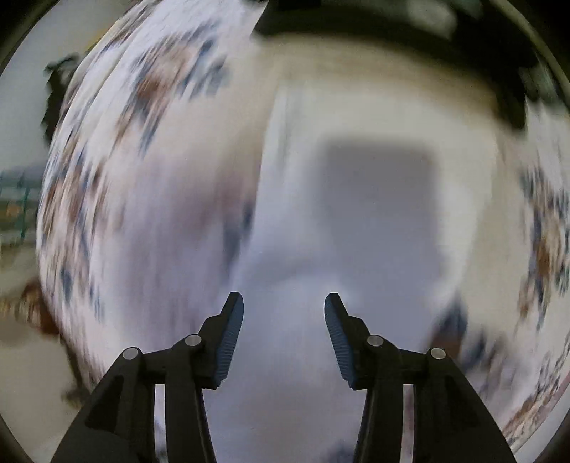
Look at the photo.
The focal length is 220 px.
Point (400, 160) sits 12.5 cm from the camera.
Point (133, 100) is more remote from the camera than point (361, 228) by 3.9 cm.
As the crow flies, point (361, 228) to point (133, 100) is 28.1 cm.
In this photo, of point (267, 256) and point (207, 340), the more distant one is point (267, 256).
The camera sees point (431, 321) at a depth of 12.5 cm.
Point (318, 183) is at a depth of 13.7 cm.
